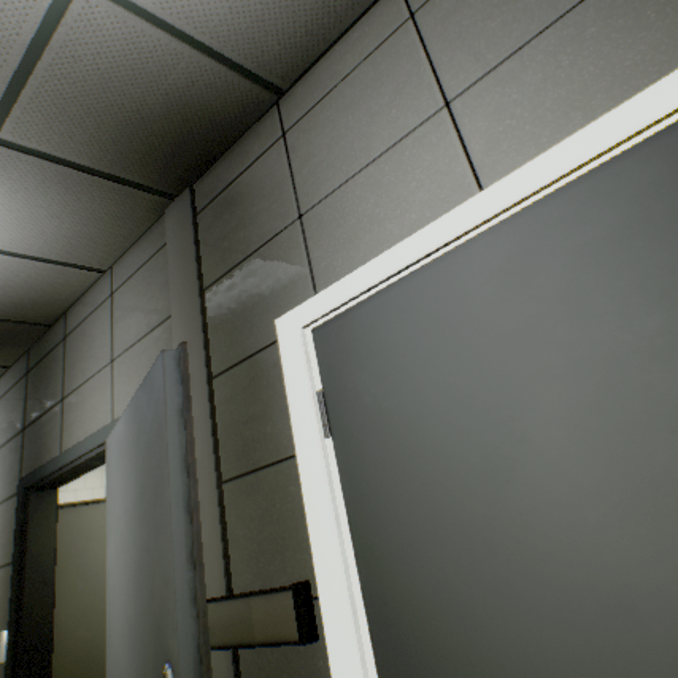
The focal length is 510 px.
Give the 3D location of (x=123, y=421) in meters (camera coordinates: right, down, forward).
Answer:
(-1.05, 0.38, 2.59)

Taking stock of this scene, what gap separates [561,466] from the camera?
1.38 m

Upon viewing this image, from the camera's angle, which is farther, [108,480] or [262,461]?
[108,480]

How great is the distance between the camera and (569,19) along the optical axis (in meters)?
1.44

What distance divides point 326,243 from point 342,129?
0.51 metres

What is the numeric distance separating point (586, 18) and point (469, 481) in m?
1.44

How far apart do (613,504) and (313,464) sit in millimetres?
1044

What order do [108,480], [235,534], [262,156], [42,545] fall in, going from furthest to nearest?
[42,545]
[108,480]
[262,156]
[235,534]

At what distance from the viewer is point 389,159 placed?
1901 millimetres

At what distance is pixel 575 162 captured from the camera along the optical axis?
1384mm

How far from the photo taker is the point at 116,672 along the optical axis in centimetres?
247

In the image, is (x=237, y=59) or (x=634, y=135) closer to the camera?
(x=634, y=135)

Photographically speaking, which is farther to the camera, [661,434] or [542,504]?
[542,504]

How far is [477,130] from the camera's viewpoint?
1.64 m

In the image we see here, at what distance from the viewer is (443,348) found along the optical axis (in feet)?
5.42

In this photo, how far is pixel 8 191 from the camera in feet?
8.81

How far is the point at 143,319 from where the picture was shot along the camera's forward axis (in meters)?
3.17

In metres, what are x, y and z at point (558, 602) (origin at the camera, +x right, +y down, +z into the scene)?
(0.55, 0.65, 1.37)

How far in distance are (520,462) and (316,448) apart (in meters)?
0.80

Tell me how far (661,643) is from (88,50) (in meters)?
2.68

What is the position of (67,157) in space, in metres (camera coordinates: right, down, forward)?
(-1.39, -0.94, 2.54)

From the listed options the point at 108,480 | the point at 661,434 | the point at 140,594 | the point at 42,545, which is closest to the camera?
the point at 661,434

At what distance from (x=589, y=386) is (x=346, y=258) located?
102 cm
